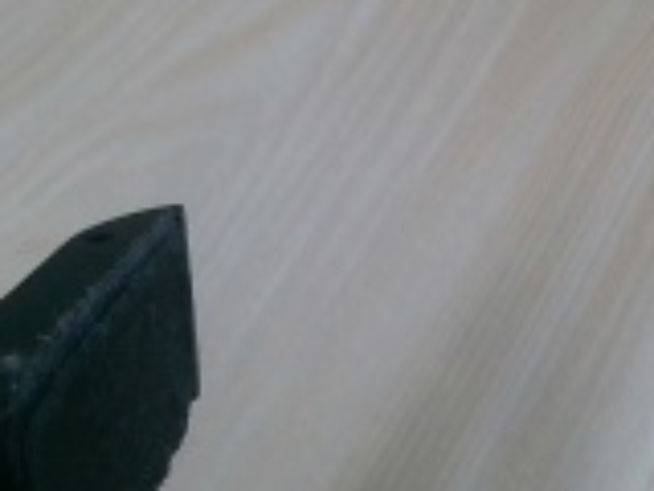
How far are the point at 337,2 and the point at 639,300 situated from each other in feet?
0.394

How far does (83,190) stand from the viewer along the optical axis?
22.2cm

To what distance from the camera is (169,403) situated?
0.301ft

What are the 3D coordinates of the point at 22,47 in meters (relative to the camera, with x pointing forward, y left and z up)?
(0.244, 0.079, 0.052)

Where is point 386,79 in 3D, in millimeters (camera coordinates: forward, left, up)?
(240, -17, 45)

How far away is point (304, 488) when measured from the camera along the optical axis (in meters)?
0.186

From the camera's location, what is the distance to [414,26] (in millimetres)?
250

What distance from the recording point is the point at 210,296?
0.208 metres

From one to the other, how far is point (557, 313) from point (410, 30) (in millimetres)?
94

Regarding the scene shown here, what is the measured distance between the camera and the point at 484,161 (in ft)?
0.744

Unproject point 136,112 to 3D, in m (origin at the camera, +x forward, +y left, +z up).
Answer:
(0.234, 0.047, 0.034)

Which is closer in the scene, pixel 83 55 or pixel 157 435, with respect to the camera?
pixel 157 435

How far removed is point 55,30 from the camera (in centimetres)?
24.8

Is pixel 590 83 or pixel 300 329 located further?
pixel 590 83

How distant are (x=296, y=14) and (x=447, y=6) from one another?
44 millimetres

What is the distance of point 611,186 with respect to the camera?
22.3 cm

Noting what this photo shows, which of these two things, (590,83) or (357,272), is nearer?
(357,272)

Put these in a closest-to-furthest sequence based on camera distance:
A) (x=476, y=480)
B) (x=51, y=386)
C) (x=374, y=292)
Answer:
(x=51, y=386), (x=476, y=480), (x=374, y=292)

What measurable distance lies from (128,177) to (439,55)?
0.089 m

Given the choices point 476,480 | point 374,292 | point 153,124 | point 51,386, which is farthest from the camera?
point 153,124

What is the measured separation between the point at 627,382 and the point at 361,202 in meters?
0.077

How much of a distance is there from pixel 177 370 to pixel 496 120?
6.27 inches

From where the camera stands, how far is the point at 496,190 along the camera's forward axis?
0.222 meters
